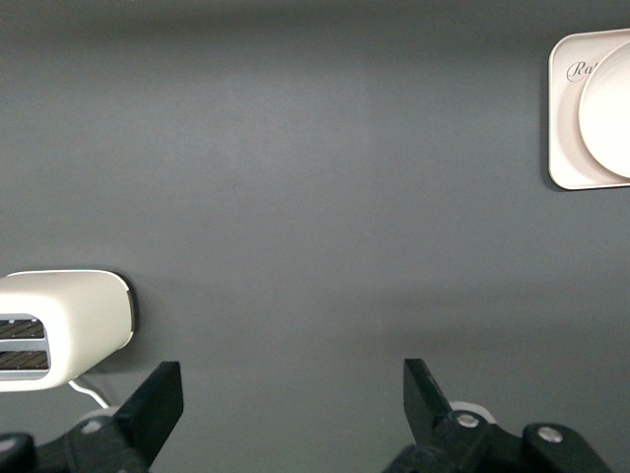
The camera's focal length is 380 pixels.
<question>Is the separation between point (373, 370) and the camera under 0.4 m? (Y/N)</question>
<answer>N</answer>
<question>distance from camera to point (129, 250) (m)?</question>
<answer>0.627 m</answer>
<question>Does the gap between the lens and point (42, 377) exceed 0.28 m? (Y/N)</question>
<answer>Y</answer>
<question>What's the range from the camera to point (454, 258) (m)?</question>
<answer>0.600 m</answer>
